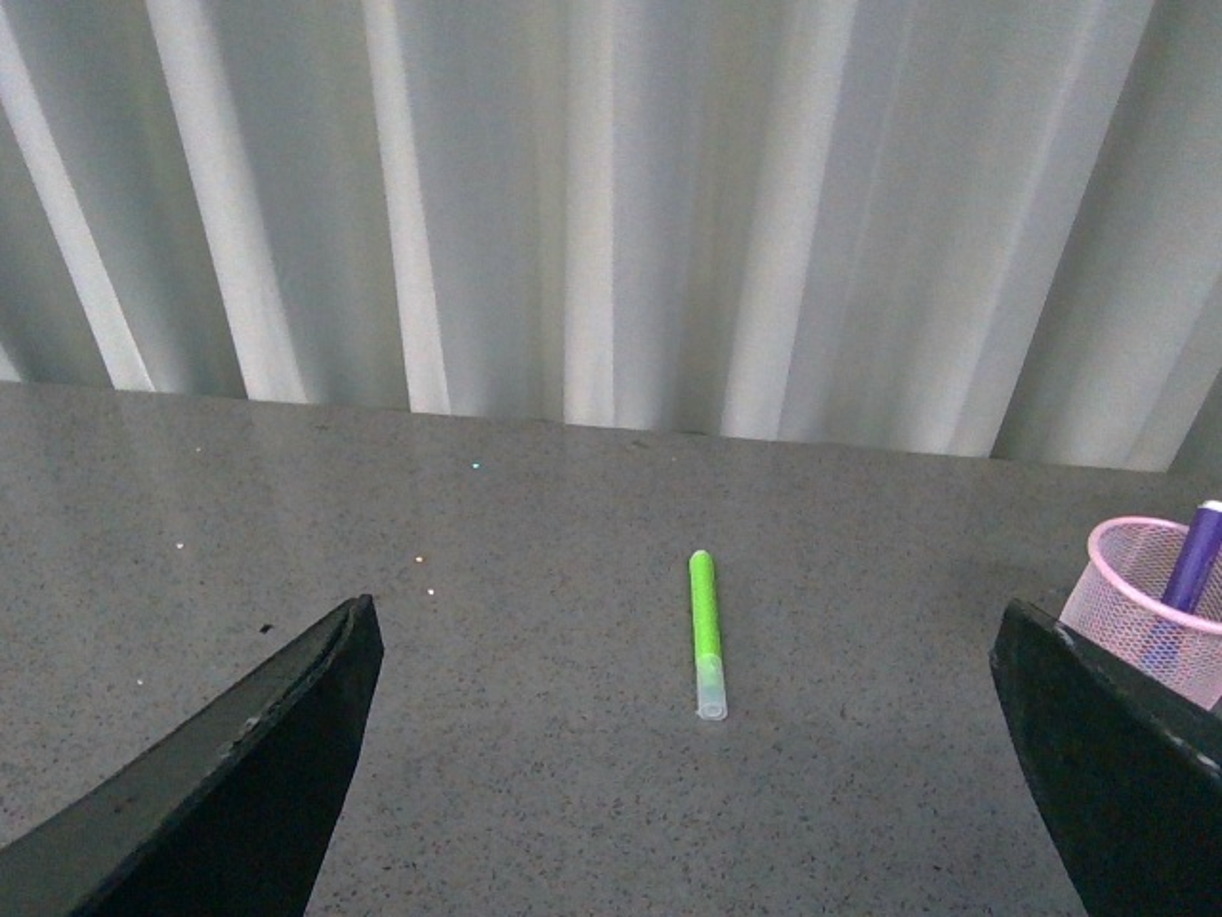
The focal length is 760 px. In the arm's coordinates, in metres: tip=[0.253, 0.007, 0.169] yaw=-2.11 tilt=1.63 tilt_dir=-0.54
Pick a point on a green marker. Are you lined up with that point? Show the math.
Green marker: at (711, 679)
Spot straight below the gripper: below the image
Offset right in the image ≈ 0.055 m
Offset up in the image ≈ 0.247 m
Image right, in the arm's axes = (cos(yaw), sin(yaw)) = (cos(-2.11), sin(-2.11)) = (-0.513, -0.858)
Image up, in the arm's axes = (-sin(yaw), cos(yaw)) = (0.858, -0.513)
Move = offset right * image right + offset up * image up = 0.055 * (-0.513, -0.858) + 0.247 * (0.858, -0.513) = (0.184, -0.174) m
Target = tip + move = (0.253, 0.007) + (0.184, -0.174) = (0.437, -0.167) m
Length of the move = sqrt(0.184^2 + (-0.174)^2) = 0.253 m
Lined up (within 0.02 m)? 0.253 >= 0.02, so no
